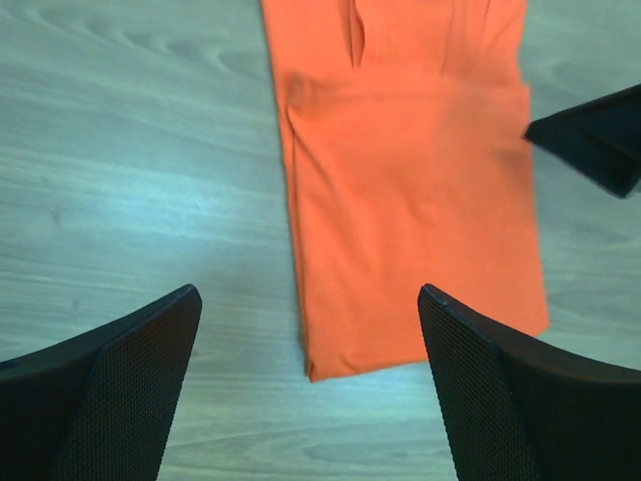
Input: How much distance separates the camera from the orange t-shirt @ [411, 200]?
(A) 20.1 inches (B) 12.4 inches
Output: (B)
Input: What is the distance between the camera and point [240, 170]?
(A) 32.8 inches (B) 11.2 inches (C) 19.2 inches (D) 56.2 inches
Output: (B)
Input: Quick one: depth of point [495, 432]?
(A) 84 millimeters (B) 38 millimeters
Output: (A)
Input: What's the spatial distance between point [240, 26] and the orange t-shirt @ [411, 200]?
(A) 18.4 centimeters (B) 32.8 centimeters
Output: (A)
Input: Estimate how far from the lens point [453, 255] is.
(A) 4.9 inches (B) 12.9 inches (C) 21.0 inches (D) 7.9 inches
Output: (B)
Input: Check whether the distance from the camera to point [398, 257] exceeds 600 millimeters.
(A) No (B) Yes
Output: (A)
